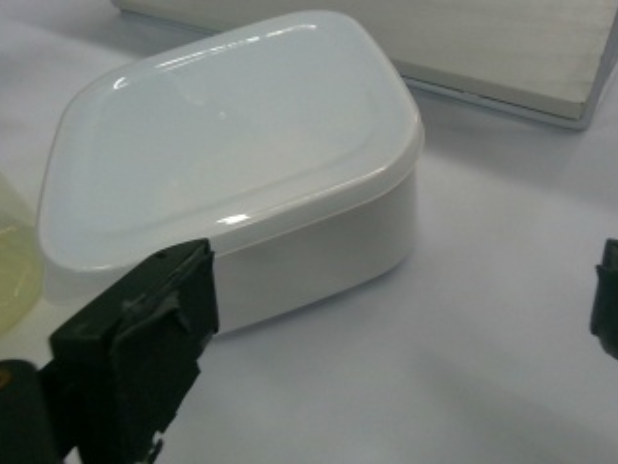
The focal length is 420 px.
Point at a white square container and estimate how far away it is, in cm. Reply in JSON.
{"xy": [240, 142], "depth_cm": 14.0}
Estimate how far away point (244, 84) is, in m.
0.160
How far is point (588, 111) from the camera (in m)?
0.198
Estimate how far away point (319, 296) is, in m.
0.166
